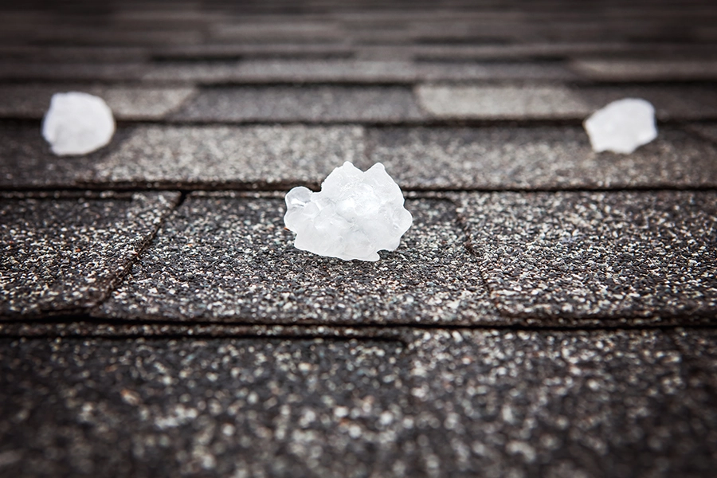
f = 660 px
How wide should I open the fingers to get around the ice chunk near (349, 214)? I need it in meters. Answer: 0.054 metres
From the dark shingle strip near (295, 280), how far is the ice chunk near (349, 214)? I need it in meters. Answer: 0.037 metres
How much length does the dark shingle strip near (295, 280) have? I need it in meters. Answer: 0.140 metres
